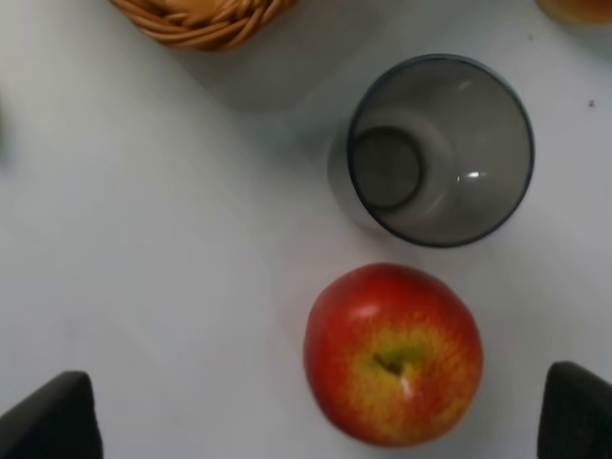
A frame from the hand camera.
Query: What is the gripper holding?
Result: The gripper isn't holding anything.
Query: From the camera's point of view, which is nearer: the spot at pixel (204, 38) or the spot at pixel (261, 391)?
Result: the spot at pixel (204, 38)
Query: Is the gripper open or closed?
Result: It is open.
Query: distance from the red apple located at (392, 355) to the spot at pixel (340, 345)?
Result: 2.1 centimetres
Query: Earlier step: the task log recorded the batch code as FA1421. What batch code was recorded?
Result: The recorded batch code was FA1421.
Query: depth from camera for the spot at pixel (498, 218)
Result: 20.9 centimetres
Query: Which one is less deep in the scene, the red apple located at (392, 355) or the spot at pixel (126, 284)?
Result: the red apple located at (392, 355)
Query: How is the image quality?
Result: The image is slightly soft, with fairly dim, diffuse lighting.
